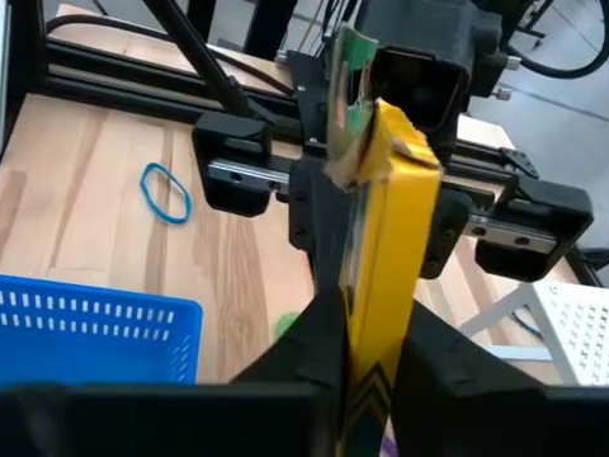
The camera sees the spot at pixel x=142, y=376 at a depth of 31.1 cm.
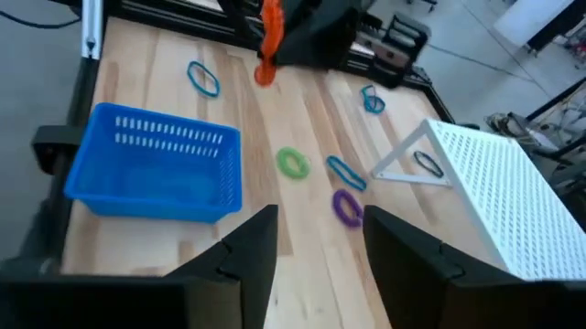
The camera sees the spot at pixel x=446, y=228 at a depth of 51.5 cm.
